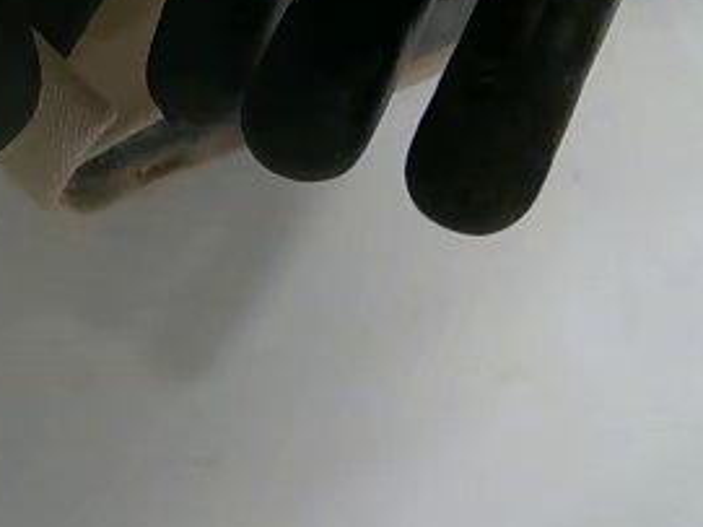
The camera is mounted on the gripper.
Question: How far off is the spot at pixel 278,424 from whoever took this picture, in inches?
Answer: Approx. 7.4 inches

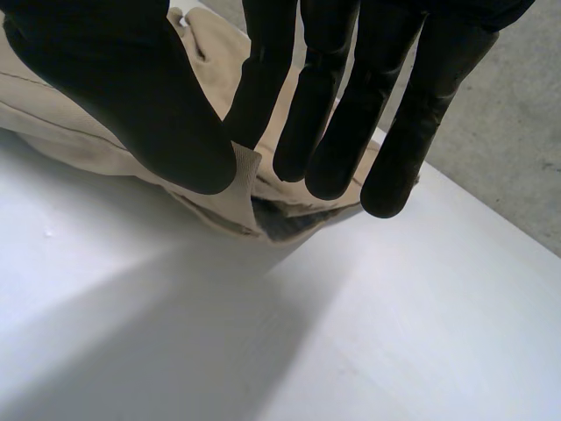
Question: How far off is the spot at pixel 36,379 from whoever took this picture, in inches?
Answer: Approx. 4.8 inches

